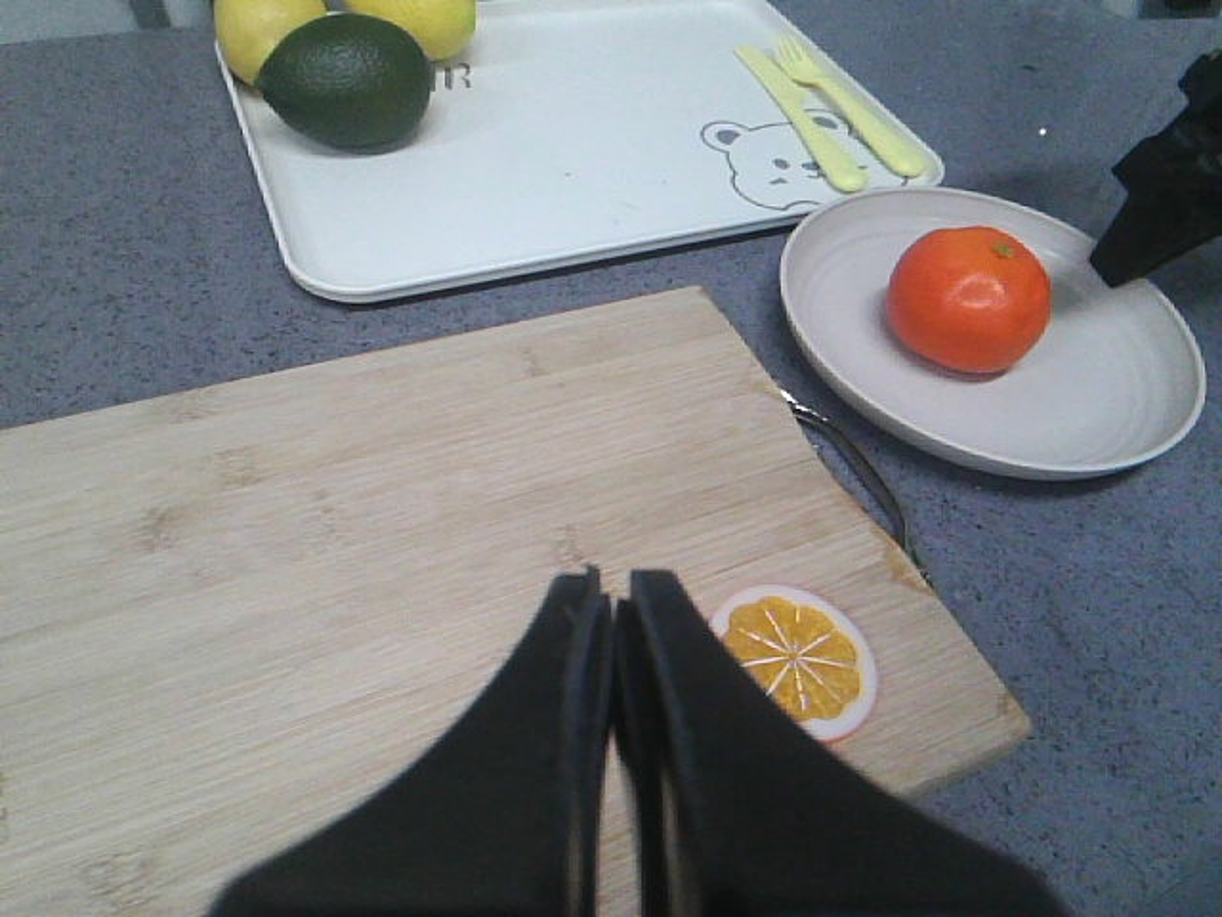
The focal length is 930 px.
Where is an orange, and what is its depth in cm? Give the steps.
Location: (969, 291)
Endpoints: (969, 228), (969, 371)
Size in the image = 371 - 228 = 143 px
Physical size ≈ 6.7 cm
Depth = focal length * physical size / size in the image = 930 * 6.7 / 143 = 43.6 cm
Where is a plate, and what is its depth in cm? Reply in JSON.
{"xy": [1110, 390], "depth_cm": 45.1}
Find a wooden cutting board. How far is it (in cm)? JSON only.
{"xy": [270, 577], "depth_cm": 31.6}
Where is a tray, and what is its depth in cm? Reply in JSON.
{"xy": [596, 128], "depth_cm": 55.5}
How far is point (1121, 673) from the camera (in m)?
0.35
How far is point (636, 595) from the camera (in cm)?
11.5
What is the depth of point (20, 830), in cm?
25.5
